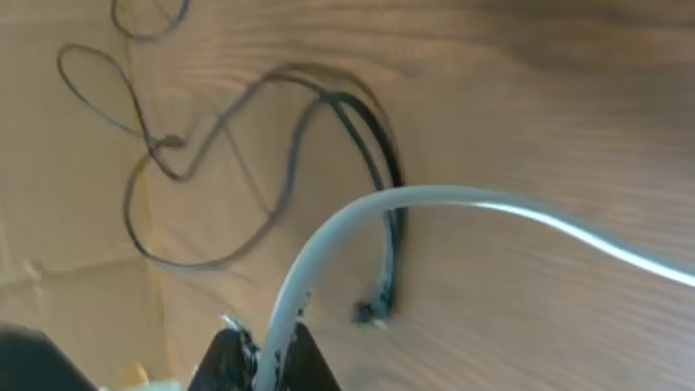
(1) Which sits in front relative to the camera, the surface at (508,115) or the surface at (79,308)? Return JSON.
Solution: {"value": "surface at (508,115)"}
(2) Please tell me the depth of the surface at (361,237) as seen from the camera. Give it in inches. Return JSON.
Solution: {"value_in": 16.2}
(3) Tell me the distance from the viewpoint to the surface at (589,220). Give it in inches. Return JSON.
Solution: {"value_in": 10.3}
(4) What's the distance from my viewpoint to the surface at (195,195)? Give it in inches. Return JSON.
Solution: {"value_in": 28.2}
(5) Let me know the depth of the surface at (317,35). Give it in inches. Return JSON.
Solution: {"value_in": 16.1}
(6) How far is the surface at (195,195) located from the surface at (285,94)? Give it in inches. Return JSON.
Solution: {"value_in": 11.5}
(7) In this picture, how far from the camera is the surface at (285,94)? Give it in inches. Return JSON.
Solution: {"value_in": 18.4}
